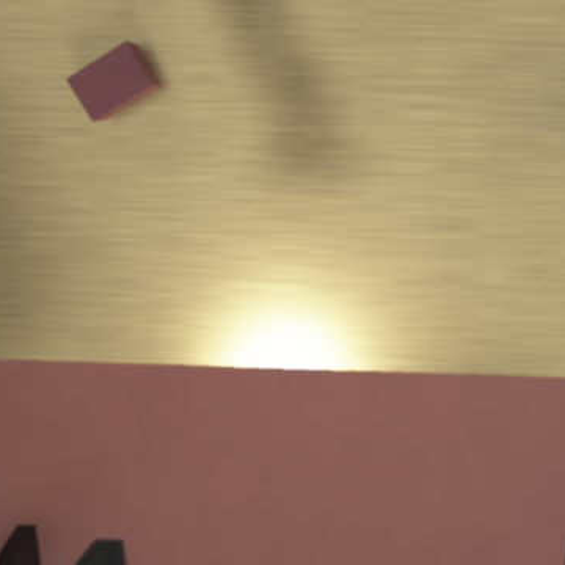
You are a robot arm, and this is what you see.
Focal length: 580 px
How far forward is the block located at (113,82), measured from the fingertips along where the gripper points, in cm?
25.8 centimeters ahead.
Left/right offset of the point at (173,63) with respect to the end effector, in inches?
From here, 2.9 inches to the left.
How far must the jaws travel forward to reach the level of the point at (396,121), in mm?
Looks like 275 millimeters.
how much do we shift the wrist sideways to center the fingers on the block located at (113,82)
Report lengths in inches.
Around 4.1 inches to the left.
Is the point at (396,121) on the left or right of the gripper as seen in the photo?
Right, no doubt.
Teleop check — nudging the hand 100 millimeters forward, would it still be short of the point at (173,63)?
Yes
